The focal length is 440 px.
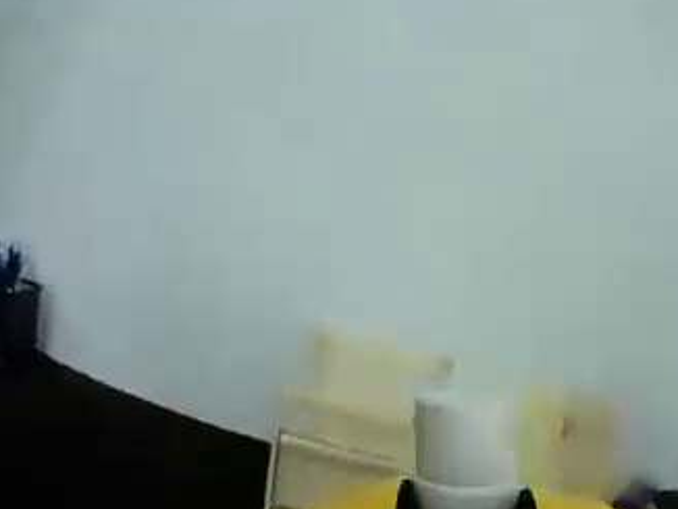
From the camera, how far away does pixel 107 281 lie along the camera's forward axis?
0.47 metres

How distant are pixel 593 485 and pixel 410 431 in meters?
0.27

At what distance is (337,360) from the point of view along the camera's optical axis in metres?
0.39

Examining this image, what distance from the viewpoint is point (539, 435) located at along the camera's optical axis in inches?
14.24

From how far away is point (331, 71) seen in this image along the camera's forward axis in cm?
44.7

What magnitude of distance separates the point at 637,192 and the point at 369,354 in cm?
36.9

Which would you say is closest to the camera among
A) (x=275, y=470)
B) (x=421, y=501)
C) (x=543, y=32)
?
(x=421, y=501)

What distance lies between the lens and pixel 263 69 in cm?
45.1

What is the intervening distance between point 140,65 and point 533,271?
1.711 feet

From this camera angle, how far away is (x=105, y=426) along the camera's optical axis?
385 mm

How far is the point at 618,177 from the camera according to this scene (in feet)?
1.43

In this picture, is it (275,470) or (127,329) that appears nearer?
(275,470)

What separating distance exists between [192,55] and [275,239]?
0.785 feet

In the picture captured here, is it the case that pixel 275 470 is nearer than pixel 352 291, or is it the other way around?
pixel 275 470

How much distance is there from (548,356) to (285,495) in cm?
34.0

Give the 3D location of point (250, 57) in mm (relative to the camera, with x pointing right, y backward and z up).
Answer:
(-110, -451, 215)

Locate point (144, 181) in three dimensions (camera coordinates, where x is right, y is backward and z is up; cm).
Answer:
(-22.6, -46.2, 8.2)

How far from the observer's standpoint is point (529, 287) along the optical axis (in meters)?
0.45

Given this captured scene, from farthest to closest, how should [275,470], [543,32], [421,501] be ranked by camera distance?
[543,32], [275,470], [421,501]

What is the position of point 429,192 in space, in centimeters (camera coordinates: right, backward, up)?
(9.2, -44.8, 6.5)

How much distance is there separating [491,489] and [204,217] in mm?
422

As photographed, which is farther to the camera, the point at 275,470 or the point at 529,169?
the point at 529,169

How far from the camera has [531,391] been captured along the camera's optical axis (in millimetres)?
381
